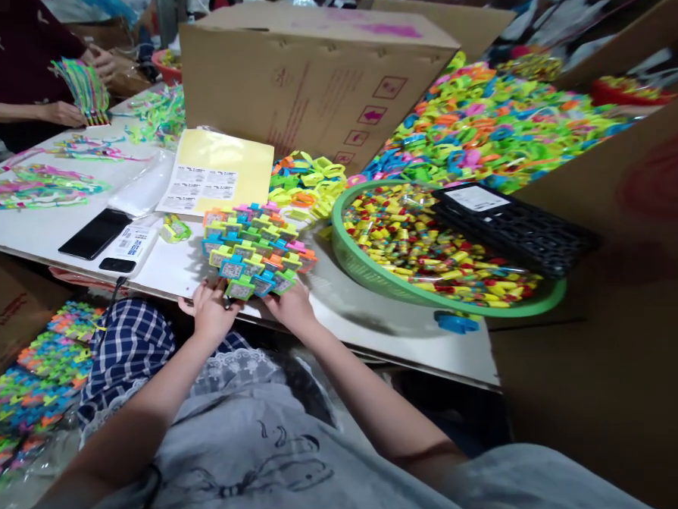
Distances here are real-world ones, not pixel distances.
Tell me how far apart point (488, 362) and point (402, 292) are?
10.68 inches

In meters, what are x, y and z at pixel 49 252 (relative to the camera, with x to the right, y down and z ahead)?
(-0.520, -0.007, 0.271)

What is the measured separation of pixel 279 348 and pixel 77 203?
2.100 ft

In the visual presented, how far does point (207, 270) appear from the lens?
1.319 ft

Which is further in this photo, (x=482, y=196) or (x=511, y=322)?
(x=511, y=322)

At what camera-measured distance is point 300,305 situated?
0.385 meters

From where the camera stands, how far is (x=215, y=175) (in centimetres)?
52.0

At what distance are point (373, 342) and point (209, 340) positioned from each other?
28.9 centimetres

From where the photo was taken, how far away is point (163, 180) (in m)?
0.470

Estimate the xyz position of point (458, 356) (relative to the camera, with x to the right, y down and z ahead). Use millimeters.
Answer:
(188, 237, 552)

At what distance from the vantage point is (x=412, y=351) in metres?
0.510

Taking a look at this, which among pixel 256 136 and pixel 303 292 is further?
pixel 256 136

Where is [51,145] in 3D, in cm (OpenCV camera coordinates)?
(-73.9, -41.4, 39.3)

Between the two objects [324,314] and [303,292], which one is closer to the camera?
[303,292]

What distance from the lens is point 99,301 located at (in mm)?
641

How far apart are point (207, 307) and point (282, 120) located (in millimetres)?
605

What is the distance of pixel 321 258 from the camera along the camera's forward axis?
54.5 cm

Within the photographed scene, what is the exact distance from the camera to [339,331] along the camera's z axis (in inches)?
18.18

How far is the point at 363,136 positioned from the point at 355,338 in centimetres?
61.3

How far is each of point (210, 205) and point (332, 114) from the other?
15.64 inches

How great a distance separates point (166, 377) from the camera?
0.825ft
